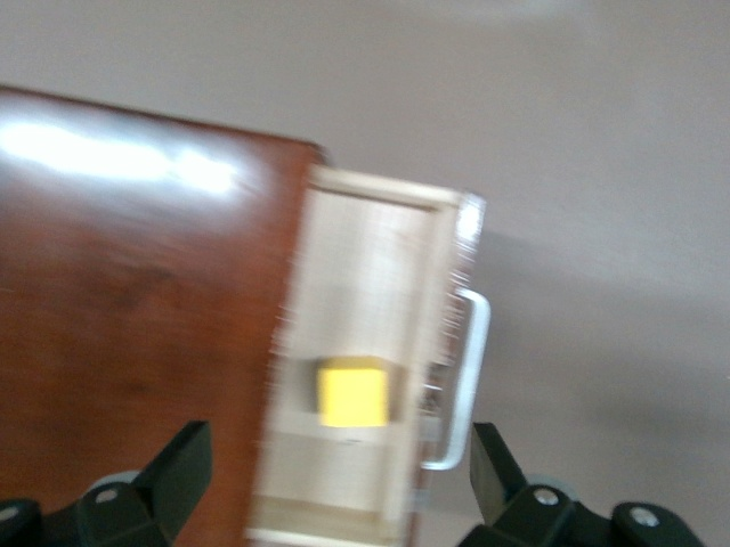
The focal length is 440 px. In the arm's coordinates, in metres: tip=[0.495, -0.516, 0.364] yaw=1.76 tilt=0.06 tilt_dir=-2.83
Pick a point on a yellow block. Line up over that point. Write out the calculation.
Yellow block: pixel (350, 382)
Spot straight below the gripper: (360, 335)
Error right in the image ≈ -0.007 m
Error up in the image ≈ -0.032 m
Image right, in the arm's axes = (cos(yaw), sin(yaw)) = (cos(1.76), sin(1.76)) = (-0.188, 0.982)
Image up, in the arm's axes = (-sin(yaw), cos(yaw)) = (-0.982, -0.188)
Move = error right × image right + error up × image up = -0.007 × (-0.188, 0.982) + (-0.032) × (-0.982, -0.188) = (0.033, -0.001) m
New position = tip + move = (0.495, -0.516) + (0.033, -0.001) = (0.528, -0.517) m
Distance to move = √(0.033² + (-0.001)²) = 0.033 m
Lined up before the move (within 0.02 m)? 0.033 ≥ 0.02, so no
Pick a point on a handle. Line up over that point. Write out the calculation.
Handle: pixel (475, 344)
Spot straight below the gripper: (360, 335)
Error right in the image ≈ 0.136 m
Error up in the image ≈ -0.032 m
Image right, in the arm's axes = (cos(yaw), sin(yaw)) = (cos(1.76), sin(1.76)) = (-0.188, 0.982)
Image up, in the arm's axes = (-sin(yaw), cos(yaw)) = (-0.982, -0.188)
Move = error right × image right + error up × image up = 0.136 × (-0.188, 0.982) + (-0.032) × (-0.982, -0.188) = (0.006, 0.140) m
New position = tip + move = (0.495, -0.516) + (0.006, 0.140) = (0.501, -0.376) m
Distance to move = √(0.006² + 0.140²) = 0.140 m
Lined up before the move (within 0.02 m)? 0.140 ≥ 0.02, so no
